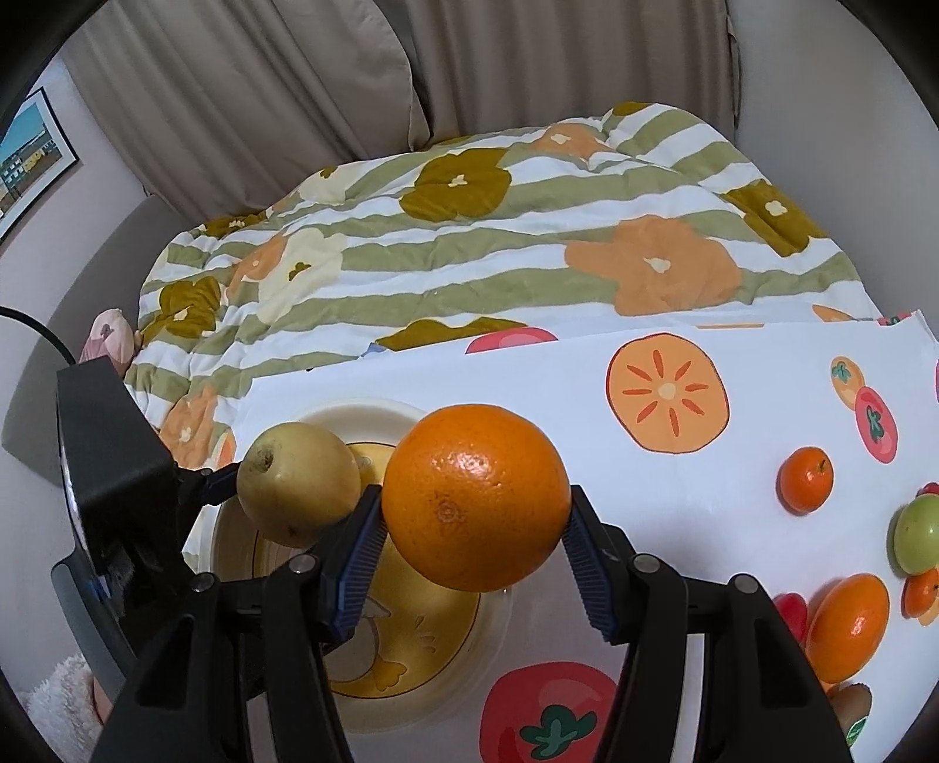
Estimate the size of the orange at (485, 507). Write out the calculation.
Actual size ~ 5.7 cm
Edge pixels: (407, 435), (544, 561)
Apparent size = sqrt((544 - 407)**2 + (561 - 435)**2) = 186 px
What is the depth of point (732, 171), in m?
0.520
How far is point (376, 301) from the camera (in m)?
0.597
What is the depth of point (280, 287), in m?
0.693
